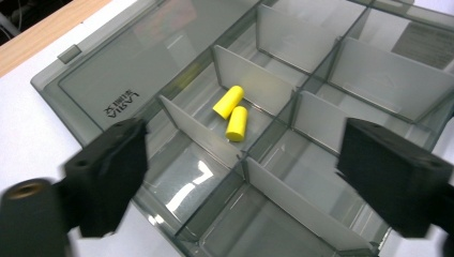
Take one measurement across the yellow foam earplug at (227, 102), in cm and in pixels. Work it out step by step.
Physical size ~ 2.4 cm
Endpoints: (219, 114), (239, 86)
Size in the image = sqrt((239 - 219)**2 + (114 - 86)**2) = 34 px
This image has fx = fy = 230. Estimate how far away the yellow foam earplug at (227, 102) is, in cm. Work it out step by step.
Distance from the camera = focal length * physical size / size in the image = 230 * 2.4 / 34 = 16.2 cm
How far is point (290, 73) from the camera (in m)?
0.185
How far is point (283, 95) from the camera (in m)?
0.140
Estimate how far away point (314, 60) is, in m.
0.170
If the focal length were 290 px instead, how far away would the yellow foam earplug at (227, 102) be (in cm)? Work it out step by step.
Distance from the camera = focal length * physical size / size in the image = 290 * 2.4 / 34 = 20.5 cm
